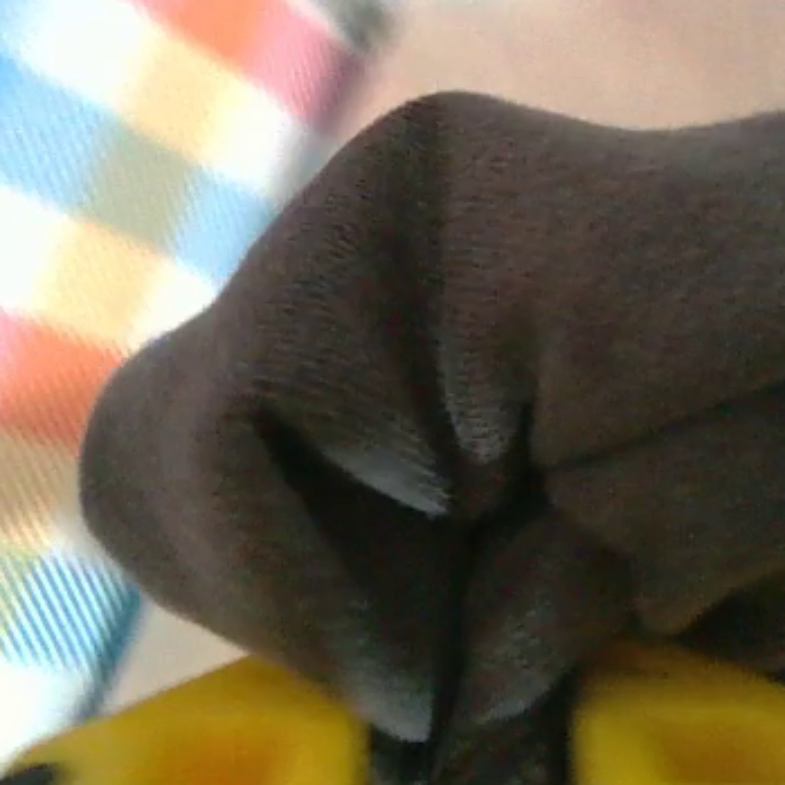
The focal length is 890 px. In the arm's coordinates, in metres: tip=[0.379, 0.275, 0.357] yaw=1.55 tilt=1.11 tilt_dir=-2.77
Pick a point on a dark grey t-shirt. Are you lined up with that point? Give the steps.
Dark grey t-shirt: pixel (644, 354)
Going straight down, the gripper lands at: (466, 667)
Gap right in the picture ≈ 0.034 m
Gap up in the picture ≈ 0.019 m
Picture right, in the arm's axes = (cos(yaw), sin(yaw)) = (cos(1.55), sin(1.55)) = (0.021, 1.000)
Picture up, in the arm's axes = (-sin(yaw), cos(yaw)) = (-1.000, 0.021)
Move = gap right × picture right + gap up × picture up = 0.034 × (0.021, 1.000) + 0.019 × (-1.000, 0.021) = (-0.018, 0.034) m
Goal = tip + move = (0.379, 0.275) + (-0.018, 0.034) = (0.361, 0.309) m
Length of the move = √((-0.018)² + 0.034²) = 0.038 m
Lined up (within 0.02 m)? 0.038 ≥ 0.02, so no
